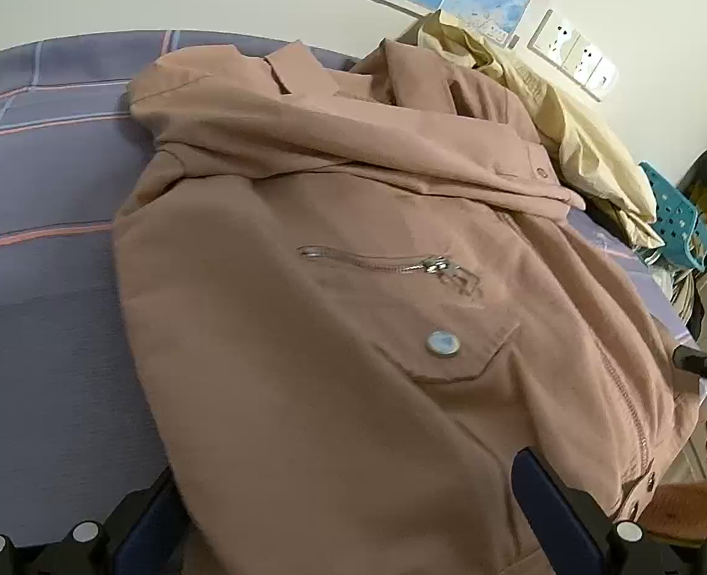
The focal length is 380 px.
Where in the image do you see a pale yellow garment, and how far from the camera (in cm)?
[571,127], 39.4 cm

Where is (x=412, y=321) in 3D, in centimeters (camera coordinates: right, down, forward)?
(2.5, 1.4, 15.9)

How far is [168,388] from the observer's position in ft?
0.334

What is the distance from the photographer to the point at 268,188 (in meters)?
0.200

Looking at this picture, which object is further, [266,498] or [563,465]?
[563,465]

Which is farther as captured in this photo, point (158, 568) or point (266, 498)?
point (266, 498)

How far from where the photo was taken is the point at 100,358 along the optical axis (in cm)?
11.6

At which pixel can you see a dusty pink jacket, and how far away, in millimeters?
(332, 305), 132 millimeters

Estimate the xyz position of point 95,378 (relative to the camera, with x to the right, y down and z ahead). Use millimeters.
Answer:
(-93, 29, 110)

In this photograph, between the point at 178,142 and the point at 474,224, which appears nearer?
the point at 178,142

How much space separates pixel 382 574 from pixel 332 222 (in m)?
0.158

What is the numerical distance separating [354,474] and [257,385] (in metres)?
0.040

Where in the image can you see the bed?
(1, 293)

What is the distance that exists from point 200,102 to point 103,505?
211 millimetres

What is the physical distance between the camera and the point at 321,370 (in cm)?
11.8

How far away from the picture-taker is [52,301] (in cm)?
12.1

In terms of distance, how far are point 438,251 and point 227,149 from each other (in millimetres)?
129

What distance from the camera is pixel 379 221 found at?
20.7cm

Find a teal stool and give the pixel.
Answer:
(676, 219)

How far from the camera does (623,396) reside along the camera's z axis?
18.3cm

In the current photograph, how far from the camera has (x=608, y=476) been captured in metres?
0.129
